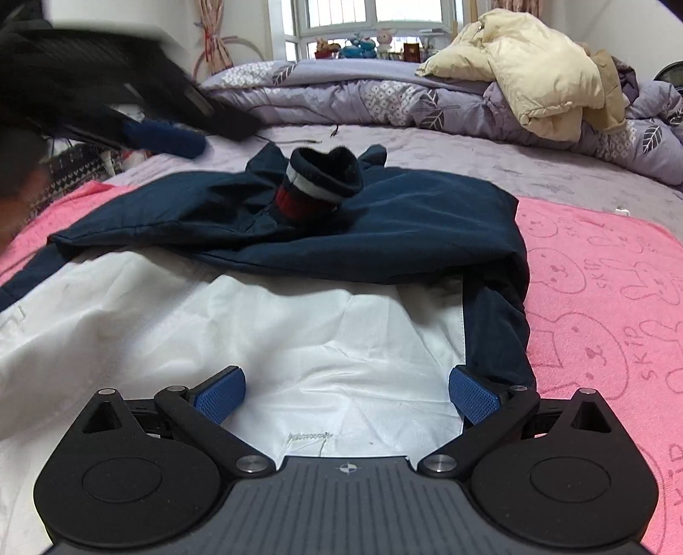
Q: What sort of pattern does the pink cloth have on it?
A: It has outlined cartoon animal faces and lettering in a slightly darker pink.
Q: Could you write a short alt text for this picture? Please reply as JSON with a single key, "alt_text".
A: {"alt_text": "A navy and white jacket laid out on a bed in front of a black gripper with blue pads"}
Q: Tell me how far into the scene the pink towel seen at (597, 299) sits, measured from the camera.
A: About 19 centimeters
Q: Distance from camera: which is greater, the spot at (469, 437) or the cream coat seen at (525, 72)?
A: The cream coat seen at (525, 72)
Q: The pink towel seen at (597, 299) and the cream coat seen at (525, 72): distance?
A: About 61 centimeters
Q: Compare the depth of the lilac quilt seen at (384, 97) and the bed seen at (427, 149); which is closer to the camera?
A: The bed
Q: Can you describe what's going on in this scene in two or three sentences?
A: A navy and white garment is spread out on a pink cloth on top of a bed, with a black gripper with blue pads in front of it. Behind it are a bunched-up lilac quilt and a cream padded garment, with a window at the back. A blurry dark object reaches in from the upper left.
